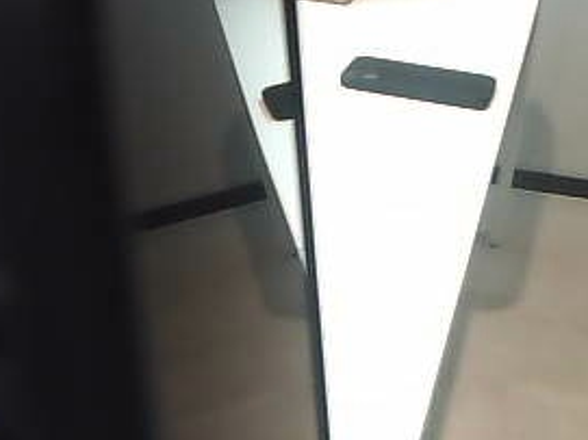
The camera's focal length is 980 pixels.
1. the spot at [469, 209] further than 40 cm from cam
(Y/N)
Y.
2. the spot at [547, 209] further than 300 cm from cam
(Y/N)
N.
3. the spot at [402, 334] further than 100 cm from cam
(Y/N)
N.
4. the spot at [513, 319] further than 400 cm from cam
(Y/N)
N.
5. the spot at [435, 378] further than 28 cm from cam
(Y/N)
Y.
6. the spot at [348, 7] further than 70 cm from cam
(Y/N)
Y.
